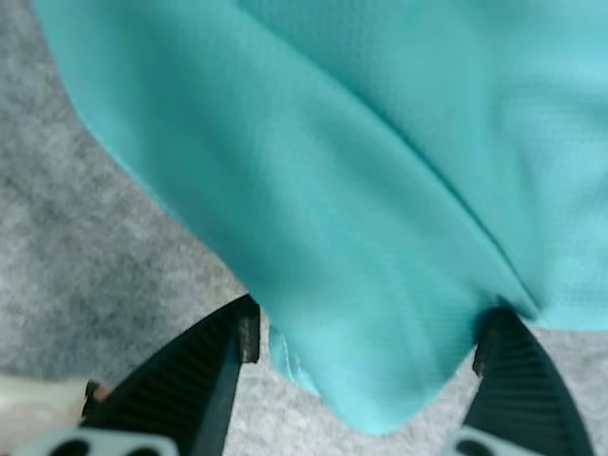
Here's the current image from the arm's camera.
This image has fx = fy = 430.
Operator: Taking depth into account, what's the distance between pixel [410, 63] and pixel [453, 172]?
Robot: 1 inch
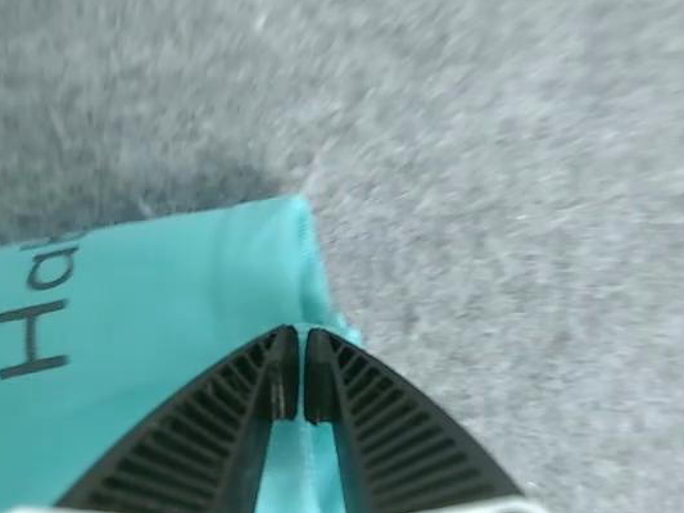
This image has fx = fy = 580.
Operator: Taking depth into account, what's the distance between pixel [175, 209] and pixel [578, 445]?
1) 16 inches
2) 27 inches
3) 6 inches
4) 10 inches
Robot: 3)
